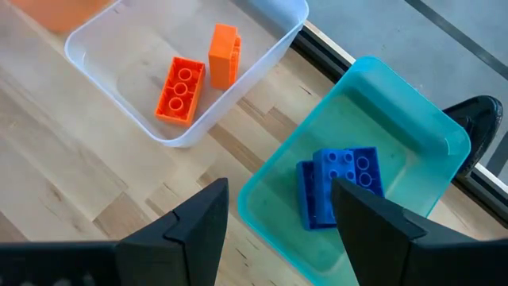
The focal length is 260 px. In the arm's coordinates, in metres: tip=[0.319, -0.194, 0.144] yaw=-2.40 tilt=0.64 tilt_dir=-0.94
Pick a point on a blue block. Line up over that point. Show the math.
Blue block: at (334, 161)
Where the gripper would land: (257, 203)
Offset right in the picture ≈ 0.063 m
Offset up in the picture ≈ 0.033 m
Picture right, in the arm's axes = (cos(yaw), sin(yaw)) = (cos(-2.40), sin(-2.40)) = (-0.737, -0.675)
Picture up, in the arm's axes = (-sin(yaw), cos(yaw)) = (0.675, -0.737)
Move = offset right × picture right + offset up × picture up = 0.063 × (-0.737, -0.675) + 0.033 × (0.675, -0.737) = (-0.024, -0.067) m
New position = tip + move = (0.319, -0.194) + (-0.024, -0.067) = (0.295, -0.261) m
Length of the move = √((-0.024)² + (-0.067)²) = 0.071 m
Lined up before moving (within 0.02 m)? 0.071 ≥ 0.02, so no
